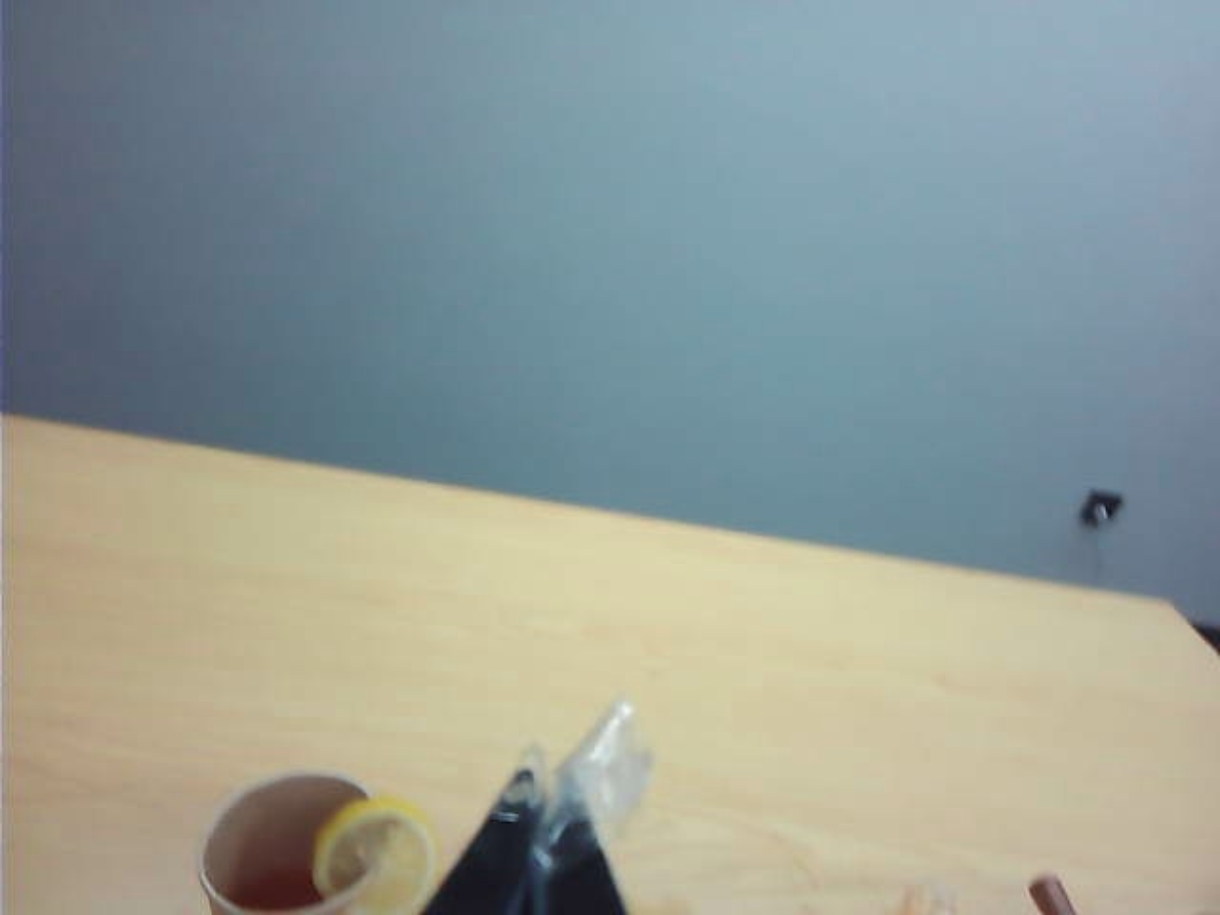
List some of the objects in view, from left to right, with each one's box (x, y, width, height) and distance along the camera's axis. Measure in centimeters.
- beige object: [4, 417, 1216, 498]; 64.7 cm
- paper cup: [198, 772, 170, 143]; 39.6 cm
- lemon slice: [313, 797, 122, 118]; 37.3 cm

